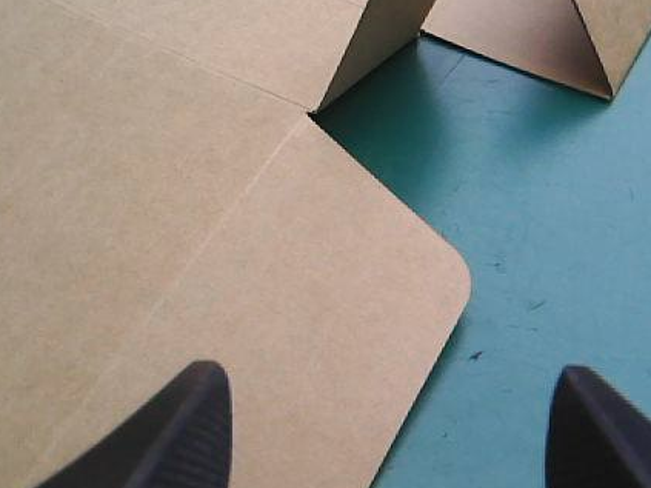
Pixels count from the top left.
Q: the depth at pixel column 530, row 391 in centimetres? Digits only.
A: 26.8
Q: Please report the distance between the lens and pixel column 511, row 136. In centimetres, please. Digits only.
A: 33.9
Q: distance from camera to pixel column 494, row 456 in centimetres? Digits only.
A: 25.5
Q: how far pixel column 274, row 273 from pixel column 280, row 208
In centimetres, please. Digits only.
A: 3.2
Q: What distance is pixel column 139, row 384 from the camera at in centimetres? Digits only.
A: 27.6
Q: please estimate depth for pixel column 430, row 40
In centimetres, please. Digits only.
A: 38.0
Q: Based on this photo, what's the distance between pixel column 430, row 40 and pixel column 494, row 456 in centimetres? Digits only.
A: 21.4
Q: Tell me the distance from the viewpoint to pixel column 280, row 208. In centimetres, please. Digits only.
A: 31.8
